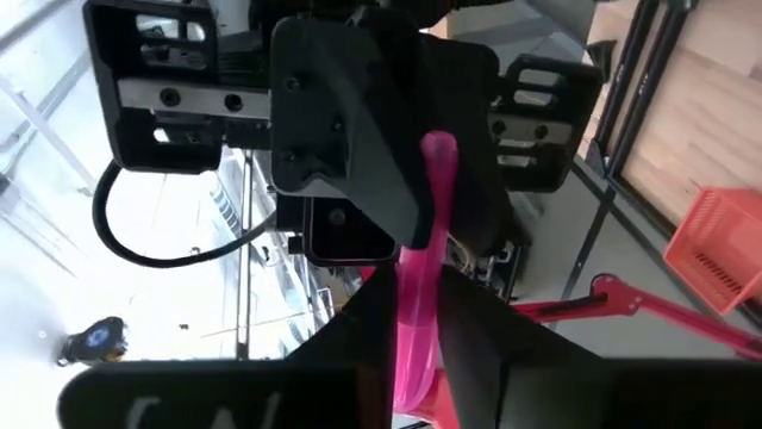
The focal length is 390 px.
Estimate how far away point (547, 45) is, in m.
2.28
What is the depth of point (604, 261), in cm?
229.3
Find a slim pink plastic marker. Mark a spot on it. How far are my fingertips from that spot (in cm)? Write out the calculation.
Where the fingertips would meet: at (419, 285), depth ≈ 11.0 cm
Slim pink plastic marker: at (419, 267), depth ≈ 9.3 cm
Ahead = object depth - fingertip depth = 9.3 - 11.0 = -1.7 cm
Right of the fingertips ≈ -0.2 cm
Down from the fingertips ≈ -0.7 cm
Distance = √(ahead² + right² + down²) = √((-1.7)² + (-0.2)² + (-0.7)²) = 1.8 cm
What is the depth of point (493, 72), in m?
0.14
